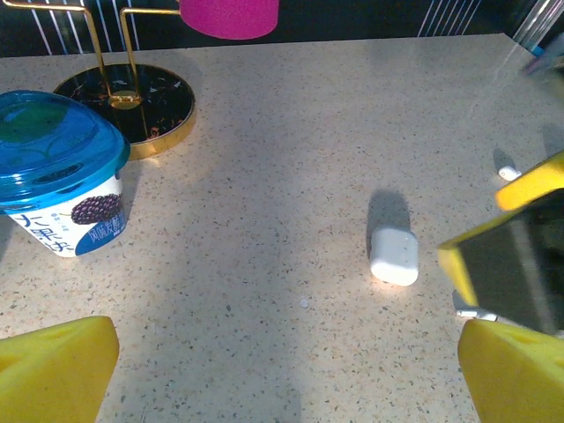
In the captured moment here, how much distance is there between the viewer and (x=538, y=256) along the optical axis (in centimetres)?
14.9

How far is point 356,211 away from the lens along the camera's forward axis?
1.198 ft

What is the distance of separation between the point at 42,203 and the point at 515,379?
0.247 meters

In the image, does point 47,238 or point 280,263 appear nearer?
point 47,238

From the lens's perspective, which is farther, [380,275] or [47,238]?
[380,275]

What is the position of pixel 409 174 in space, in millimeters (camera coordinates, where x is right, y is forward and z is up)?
(153, 411, 43)

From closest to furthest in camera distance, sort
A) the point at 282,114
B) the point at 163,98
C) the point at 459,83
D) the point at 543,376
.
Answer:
the point at 543,376 → the point at 163,98 → the point at 282,114 → the point at 459,83

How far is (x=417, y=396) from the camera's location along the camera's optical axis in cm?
26.2

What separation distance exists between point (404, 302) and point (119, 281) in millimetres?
248

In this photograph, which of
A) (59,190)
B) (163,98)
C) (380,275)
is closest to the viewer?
(59,190)

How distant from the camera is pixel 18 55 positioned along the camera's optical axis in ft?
1.461

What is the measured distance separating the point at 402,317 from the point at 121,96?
1.231 feet

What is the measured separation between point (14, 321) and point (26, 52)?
37.2cm

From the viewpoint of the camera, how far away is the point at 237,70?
49.3cm

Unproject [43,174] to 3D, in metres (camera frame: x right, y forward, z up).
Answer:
(-0.151, 0.215, 0.023)

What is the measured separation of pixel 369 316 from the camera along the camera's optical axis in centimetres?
29.6

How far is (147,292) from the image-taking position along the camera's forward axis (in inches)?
11.08

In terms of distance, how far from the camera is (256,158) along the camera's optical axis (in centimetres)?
39.2

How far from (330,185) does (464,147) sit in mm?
216

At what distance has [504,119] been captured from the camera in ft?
1.691

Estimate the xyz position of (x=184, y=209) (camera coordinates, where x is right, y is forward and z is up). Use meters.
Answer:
(-0.095, 0.336, 0.002)

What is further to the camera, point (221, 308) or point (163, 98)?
point (163, 98)

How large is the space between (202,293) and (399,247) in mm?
182
